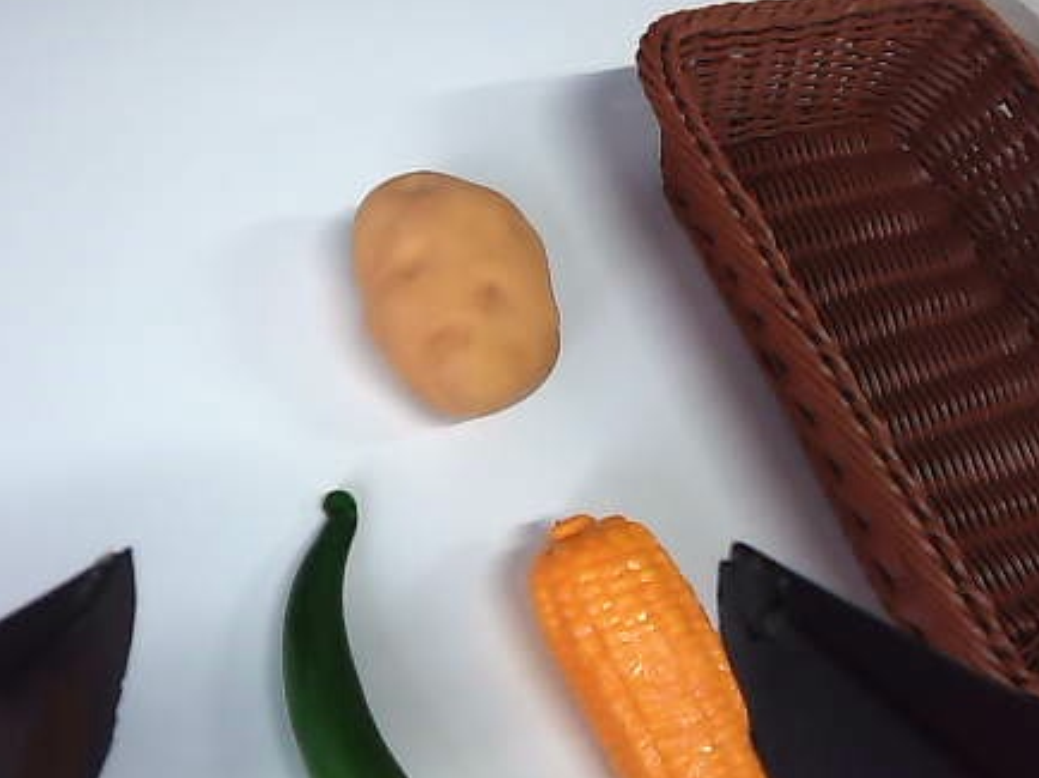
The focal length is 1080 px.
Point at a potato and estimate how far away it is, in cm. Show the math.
Pixel: (458, 293)
Opposite edges: (425, 173), (483, 418)
Span in pixels = √((483 - 425)² + (418 - 173)²) = 252 px
Actual span ≈ 8.7 cm
Distance = focal length · actual span / span in pixels = 1080 · 8.7 / 252 = 37.3 cm
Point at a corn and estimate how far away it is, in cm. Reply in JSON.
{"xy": [673, 709], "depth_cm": 30.2}
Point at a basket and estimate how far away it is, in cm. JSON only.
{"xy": [939, 319], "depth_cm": 44.9}
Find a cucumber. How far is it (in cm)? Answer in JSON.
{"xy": [367, 760], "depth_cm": 28.9}
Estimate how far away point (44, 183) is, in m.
0.399
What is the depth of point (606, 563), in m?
0.322
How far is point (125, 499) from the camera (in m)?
0.351
